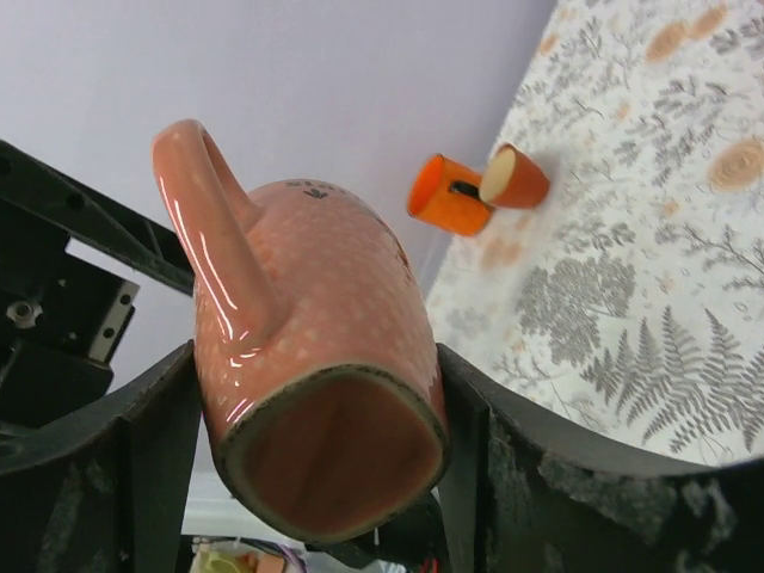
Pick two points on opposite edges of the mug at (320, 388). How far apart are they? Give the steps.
Actual span ≈ 9.2 cm
Edge pixels: (279, 181), (351, 537)
Span in the image = sqrt((351 - 279)^2 + (537 - 181)^2) = 363 px
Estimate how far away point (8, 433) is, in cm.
22.7
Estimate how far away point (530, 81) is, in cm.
68.6
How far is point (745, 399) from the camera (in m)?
0.306
